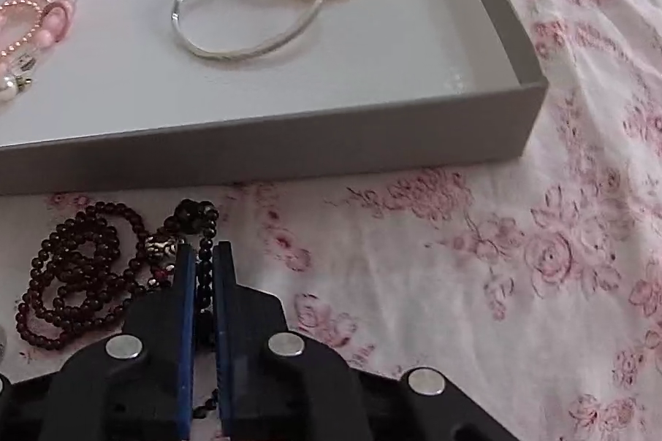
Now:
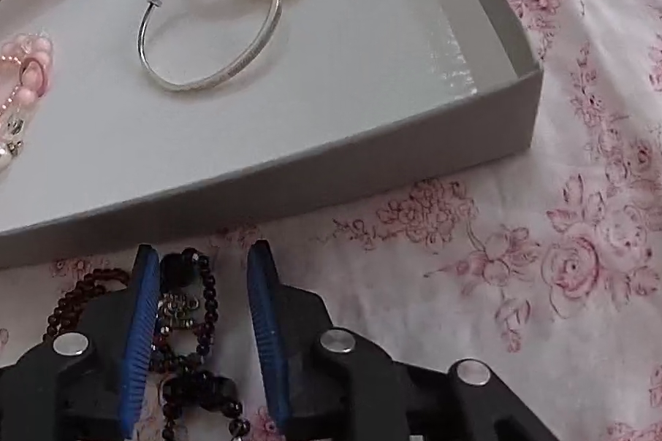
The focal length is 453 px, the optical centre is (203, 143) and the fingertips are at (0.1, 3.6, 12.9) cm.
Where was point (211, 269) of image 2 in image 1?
[220, 222]
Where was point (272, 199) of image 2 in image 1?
[291, 159]
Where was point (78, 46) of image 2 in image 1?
[104, 4]
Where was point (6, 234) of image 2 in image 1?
[3, 150]
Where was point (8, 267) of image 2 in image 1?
out of view
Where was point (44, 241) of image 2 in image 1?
[45, 171]
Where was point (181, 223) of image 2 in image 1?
[200, 170]
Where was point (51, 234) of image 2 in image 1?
[55, 163]
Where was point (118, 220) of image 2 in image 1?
[134, 156]
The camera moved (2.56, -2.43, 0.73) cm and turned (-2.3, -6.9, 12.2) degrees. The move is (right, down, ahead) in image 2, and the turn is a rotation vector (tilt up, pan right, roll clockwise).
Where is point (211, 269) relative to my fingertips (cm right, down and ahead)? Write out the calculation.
Same point in image 1: (220, 222)
Lens distortion: small
With the camera's turn undone = (220, 222) rotated by (2.3, 6.9, -12.2) degrees = (289, 193)
Disparity in x = 289 - 211 = 78 px
Pixels from centre = 289 - 203 = 86 px
Depth = (focal length · move right - pixels from centre · move ahead) / disparity = (453 · 2.56 - 86 · 0.73) / 78 = (1159.68 - 62.78) / 78 = 1096.9 / 78 = 14.1 cm
Right of the camera = (x - centre x) · depth / focal length = (211 - 203) · 14.1 / 453 = 0.2 cm
Down from the camera = (y - centre y) · depth / focal length = (269 - 143) · 14.1 / 453 = 3.9 cm
From the fingertips = (right, down, depth) - fingertips = (0.2, 3.9, 14.1) - (0.1, 3.6, 12.9) = (0.1, 0.3, 1.2) cm
Between the fingers? maybe
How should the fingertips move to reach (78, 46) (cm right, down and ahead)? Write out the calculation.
Same point in image 1: (104, 4)
Lens distortion: small
With the camera's turn undone = (104, 4) rotated by (2.3, 6.9, -12.2) degrees = (130, 6)
Disparity in x = 130 - 78 = 52 px
Pixels from centre = 130 - 203 = -73 px
Depth = (focal length · move right - pixels from centre · move ahead) / disparity = (453 · 2.56 - (-73) · 0.73) / 52 = (1159.68 - (-53.29)) / 52 = 1212.97 / 52 = 23.3 cm
Right of the camera ≈ -6.7 cm
Down from the camera ≈ -5.3 cm
From the fingertips = (right, down, depth) - fingertips = (-6.7, -5.3, 23.3) - (0.1, 3.6, 12.9) = (-6.8, -8.9, 10.4) cm
Between the fingers? no
